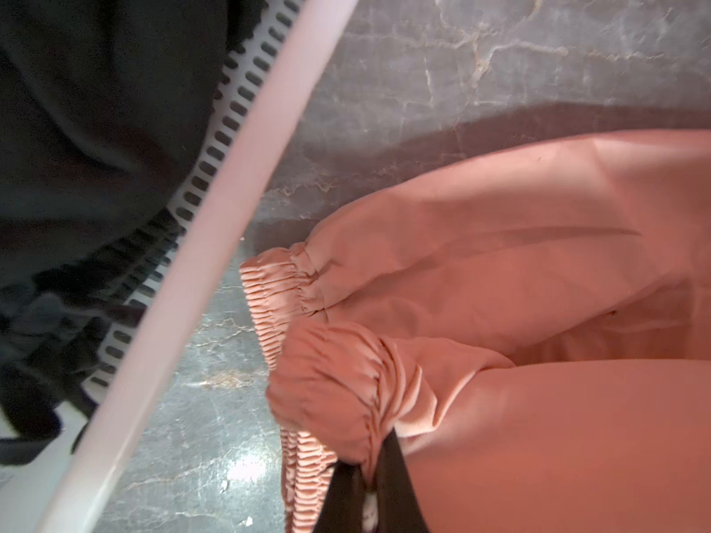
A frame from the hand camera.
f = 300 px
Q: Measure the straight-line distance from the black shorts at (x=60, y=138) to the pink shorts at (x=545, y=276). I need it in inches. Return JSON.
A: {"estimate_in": 10.2}
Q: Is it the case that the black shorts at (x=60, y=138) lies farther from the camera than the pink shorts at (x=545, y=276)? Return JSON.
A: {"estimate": false}
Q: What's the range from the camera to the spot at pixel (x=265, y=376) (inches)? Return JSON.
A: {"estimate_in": 7.9}
